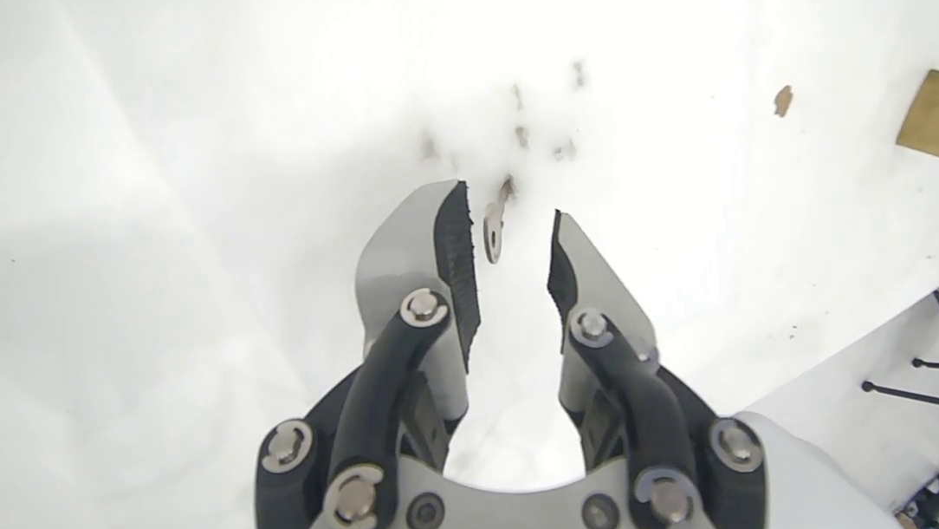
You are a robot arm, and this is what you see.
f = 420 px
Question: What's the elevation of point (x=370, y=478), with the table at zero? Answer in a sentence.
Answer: Its height is 8.8 centimeters.

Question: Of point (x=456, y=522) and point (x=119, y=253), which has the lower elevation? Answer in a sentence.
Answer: Point (x=119, y=253) is lower.

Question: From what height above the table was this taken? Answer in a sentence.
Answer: It's 13.0 centimeters up.

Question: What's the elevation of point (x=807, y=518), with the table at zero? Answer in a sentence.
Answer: It's 6.1 centimeters up.

